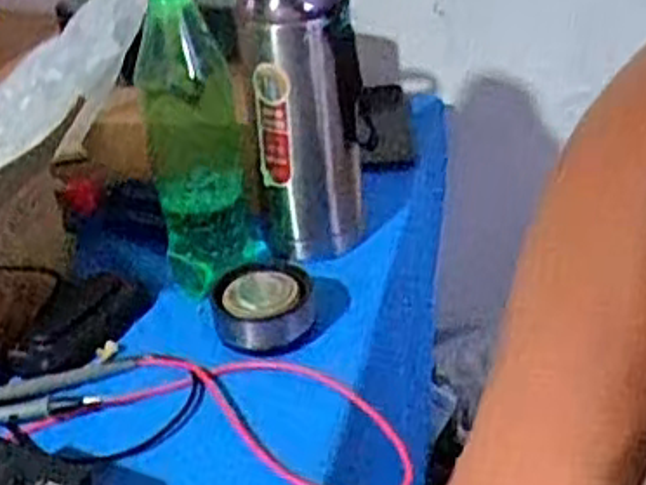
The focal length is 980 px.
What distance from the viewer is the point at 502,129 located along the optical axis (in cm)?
94.7

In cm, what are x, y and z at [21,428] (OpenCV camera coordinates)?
(-18.3, 11.3, 59.0)

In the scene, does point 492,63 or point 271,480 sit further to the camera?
point 492,63

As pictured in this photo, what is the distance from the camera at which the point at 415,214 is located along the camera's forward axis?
88.7 cm

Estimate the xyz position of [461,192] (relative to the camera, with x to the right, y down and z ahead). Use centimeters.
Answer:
(12.9, -4.7, 92.3)

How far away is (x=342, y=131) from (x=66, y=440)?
0.29m

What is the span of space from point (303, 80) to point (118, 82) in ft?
0.60

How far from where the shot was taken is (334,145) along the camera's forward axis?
71.3cm

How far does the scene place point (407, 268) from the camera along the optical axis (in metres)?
0.93

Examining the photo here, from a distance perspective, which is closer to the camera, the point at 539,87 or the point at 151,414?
the point at 151,414

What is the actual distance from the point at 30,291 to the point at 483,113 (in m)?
0.48

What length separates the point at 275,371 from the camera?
0.62 m

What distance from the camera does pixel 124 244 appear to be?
72.4 centimetres

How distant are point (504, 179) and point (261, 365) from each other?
0.42 metres

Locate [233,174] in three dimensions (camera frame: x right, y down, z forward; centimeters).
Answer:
(-6.4, -4.8, 70.1)

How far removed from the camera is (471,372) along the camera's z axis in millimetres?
1012

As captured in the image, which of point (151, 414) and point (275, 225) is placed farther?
point (275, 225)

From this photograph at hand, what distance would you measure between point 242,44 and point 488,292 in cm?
41.7

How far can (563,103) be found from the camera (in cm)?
96.4

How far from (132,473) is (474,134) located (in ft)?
1.68

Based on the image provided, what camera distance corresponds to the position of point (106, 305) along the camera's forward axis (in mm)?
700

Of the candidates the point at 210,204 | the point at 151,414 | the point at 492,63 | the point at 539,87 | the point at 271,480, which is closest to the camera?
the point at 271,480

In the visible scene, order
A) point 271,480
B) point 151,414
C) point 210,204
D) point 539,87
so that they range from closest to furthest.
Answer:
1. point 271,480
2. point 151,414
3. point 210,204
4. point 539,87
